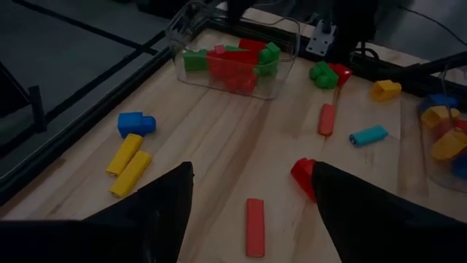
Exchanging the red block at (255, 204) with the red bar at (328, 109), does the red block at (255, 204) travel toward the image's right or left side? right
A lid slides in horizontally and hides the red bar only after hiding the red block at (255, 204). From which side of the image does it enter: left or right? left
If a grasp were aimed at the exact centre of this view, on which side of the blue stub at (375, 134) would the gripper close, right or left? left
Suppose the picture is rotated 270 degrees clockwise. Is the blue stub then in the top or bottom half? top
